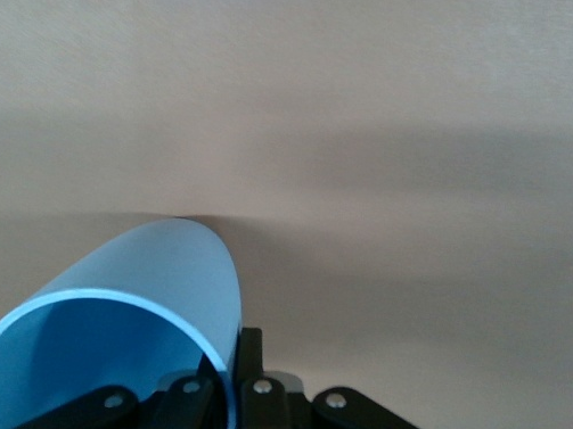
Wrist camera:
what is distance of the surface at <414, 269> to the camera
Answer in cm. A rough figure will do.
That's 23 cm.
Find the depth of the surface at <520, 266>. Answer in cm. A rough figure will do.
The camera is 23 cm from the surface at <520, 266>.
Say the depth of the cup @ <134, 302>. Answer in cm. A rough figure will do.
12 cm.
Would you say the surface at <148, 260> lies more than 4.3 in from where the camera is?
yes
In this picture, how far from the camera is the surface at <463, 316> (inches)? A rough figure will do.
I'd estimate 9 in.
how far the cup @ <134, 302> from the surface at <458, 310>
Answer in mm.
Around 177 mm.
